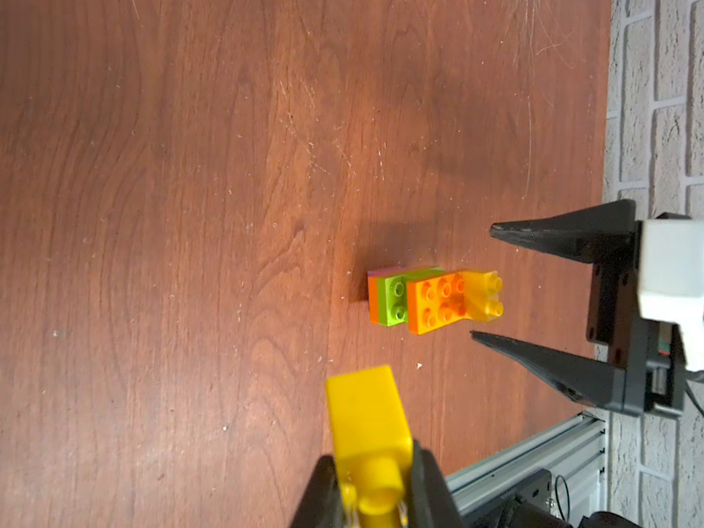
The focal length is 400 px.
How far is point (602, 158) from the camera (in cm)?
64.9
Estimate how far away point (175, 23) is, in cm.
22.2
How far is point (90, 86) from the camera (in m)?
0.20
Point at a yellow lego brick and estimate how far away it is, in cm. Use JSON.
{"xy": [363, 401], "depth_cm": 8.2}
